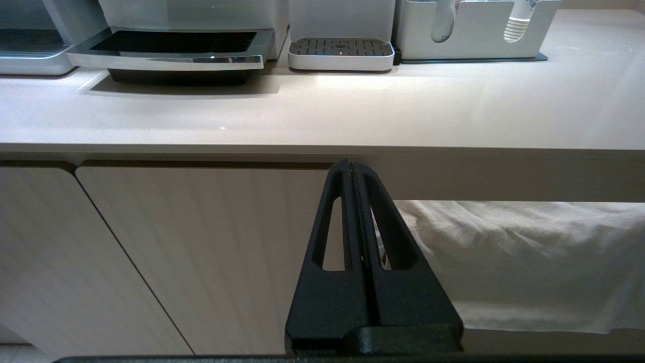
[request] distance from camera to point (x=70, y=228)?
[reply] 21.0 in
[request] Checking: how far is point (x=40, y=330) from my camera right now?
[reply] 32.7 in
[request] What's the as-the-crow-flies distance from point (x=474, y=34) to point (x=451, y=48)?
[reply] 1.7 in
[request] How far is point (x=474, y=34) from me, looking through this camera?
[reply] 23.6 in
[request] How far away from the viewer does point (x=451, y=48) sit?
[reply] 24.1 in
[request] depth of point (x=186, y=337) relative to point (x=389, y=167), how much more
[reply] 14.7 in
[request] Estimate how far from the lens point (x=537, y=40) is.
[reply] 24.2 in
